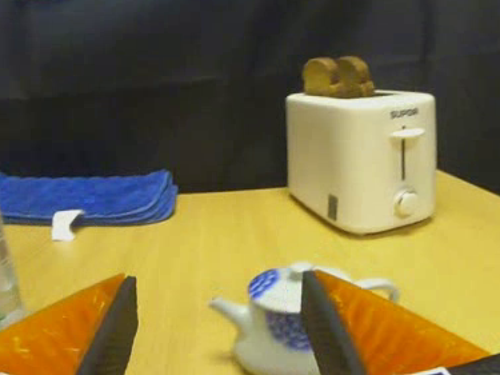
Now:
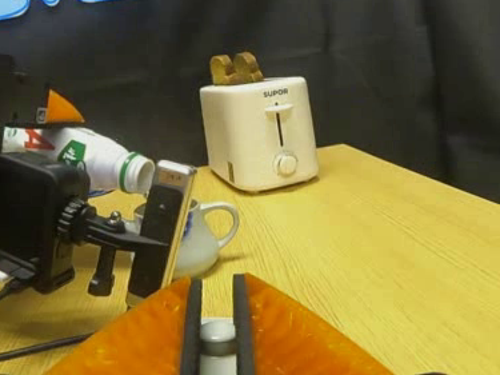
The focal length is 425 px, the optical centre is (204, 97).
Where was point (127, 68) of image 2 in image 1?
[190, 57]
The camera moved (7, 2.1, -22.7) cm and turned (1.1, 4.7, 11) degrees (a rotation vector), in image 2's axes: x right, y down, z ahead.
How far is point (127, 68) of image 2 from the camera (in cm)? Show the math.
Match in image 1: (190, 57)
Lens distortion: too large to triangulate
Estimated depth ≈ 78.5 cm
